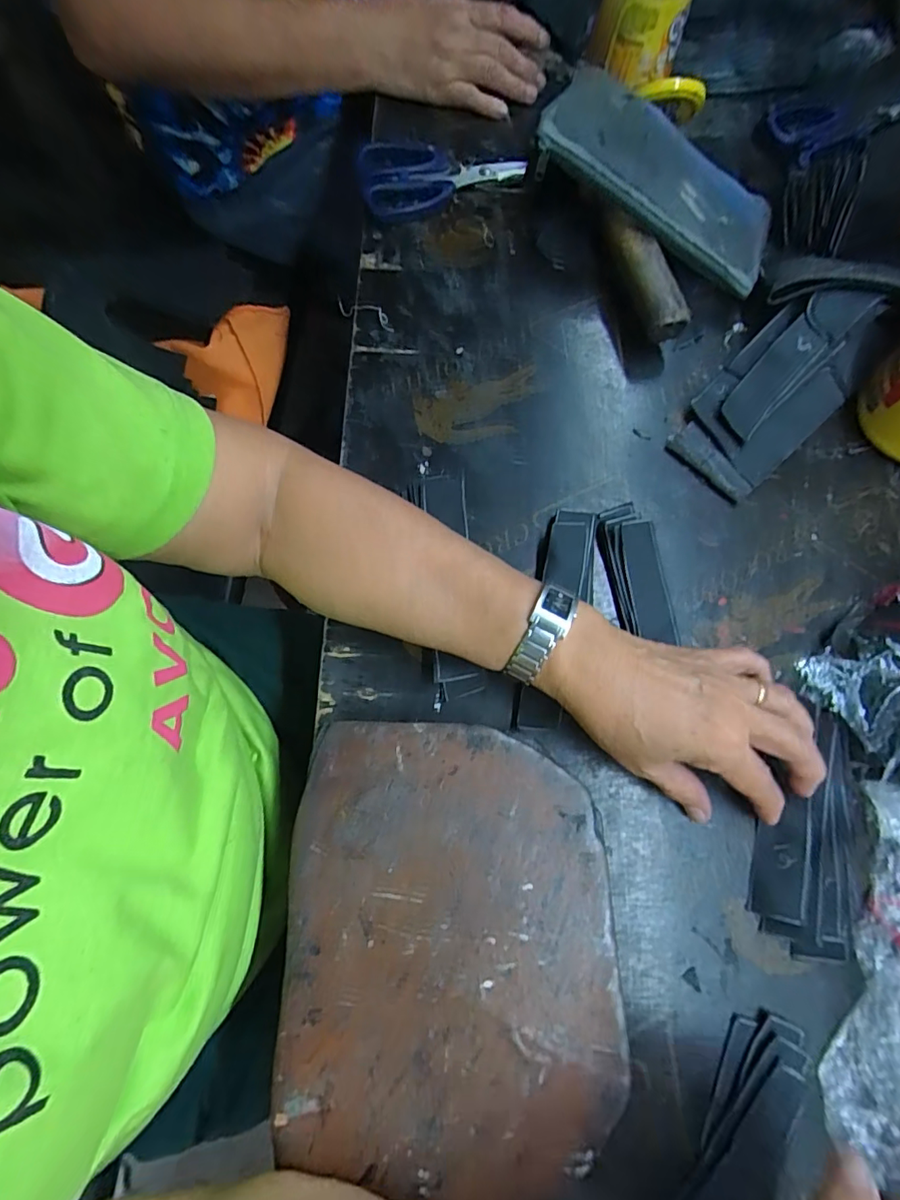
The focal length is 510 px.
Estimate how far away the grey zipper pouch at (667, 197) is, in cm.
40.0
